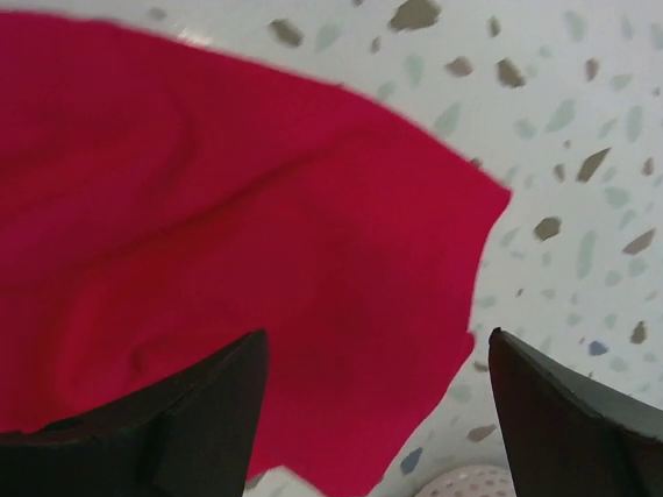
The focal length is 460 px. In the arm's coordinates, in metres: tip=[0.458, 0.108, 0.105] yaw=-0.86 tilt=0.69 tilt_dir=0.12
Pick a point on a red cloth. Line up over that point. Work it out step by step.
Red cloth: at (198, 198)
Where the gripper would land: (303, 270)
Offset right in the image ≈ -0.045 m
Offset up in the image ≈ 0.038 m
Image right, in the arm's axes = (cos(yaw), sin(yaw)) = (cos(-0.86), sin(-0.86)) = (0.652, -0.758)
Image up, in the arm's axes = (-sin(yaw), cos(yaw)) = (0.758, 0.652)
Move = offset right × image right + offset up × image up = -0.045 × (0.652, -0.758) + 0.038 × (0.758, 0.652) = (-0.001, 0.059) m
Goal = tip + move = (0.458, 0.108) + (-0.001, 0.059) = (0.457, 0.167) m
Length of the move = √((-0.001)² + 0.059²) = 0.059 m
Lined up before moving (within 0.02 m)? 0.059 ≥ 0.02, so no
